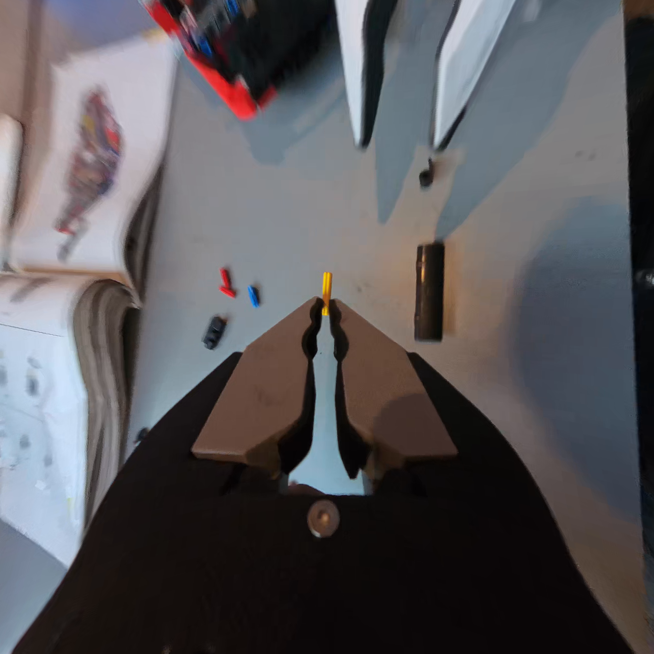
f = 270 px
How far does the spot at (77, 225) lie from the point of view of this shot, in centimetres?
Depth: 26.1 centimetres.

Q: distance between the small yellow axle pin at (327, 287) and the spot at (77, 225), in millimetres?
Around 274 millimetres, point to point.

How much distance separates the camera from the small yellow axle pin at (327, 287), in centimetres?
Close to 14.7 centimetres.

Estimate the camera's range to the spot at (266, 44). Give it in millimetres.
I'd say 154 millimetres.

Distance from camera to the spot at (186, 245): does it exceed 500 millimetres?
nope

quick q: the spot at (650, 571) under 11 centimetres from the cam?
nope

